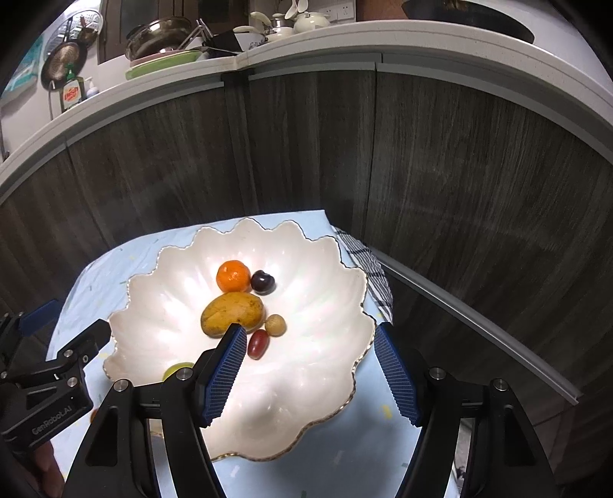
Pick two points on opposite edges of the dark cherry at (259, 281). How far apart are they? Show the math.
Actual size ~ 3.0 cm
Opposite edges: (251, 277), (273, 289)
Apparent size = sqrt((273 - 251)**2 + (289 - 277)**2) = 25 px
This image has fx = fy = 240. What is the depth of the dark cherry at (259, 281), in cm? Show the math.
Distance from the camera = focal length * actual size / apparent size = 240 * 3.0 / 25 = 28.8 cm
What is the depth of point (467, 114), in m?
0.18
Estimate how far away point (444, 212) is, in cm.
28.3
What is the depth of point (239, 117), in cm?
49.9
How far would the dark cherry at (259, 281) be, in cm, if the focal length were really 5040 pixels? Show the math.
Distance from the camera = focal length * actual size / apparent size = 5040 * 3.0 / 25 = 604.8 cm
